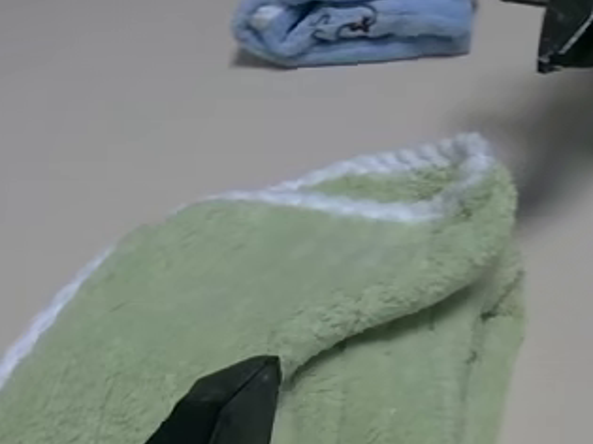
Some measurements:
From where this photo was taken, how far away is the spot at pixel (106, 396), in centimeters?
Approximately 18.9 centimeters.
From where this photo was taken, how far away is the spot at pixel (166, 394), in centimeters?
Approximately 18.6 centimeters.
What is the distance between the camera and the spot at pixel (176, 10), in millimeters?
Approximately 633 millimeters.
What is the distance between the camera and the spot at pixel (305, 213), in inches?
Approximately 9.6 inches.
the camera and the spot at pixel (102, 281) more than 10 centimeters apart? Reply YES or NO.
YES.
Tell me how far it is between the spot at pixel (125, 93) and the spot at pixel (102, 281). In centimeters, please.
Approximately 29.8 centimeters.
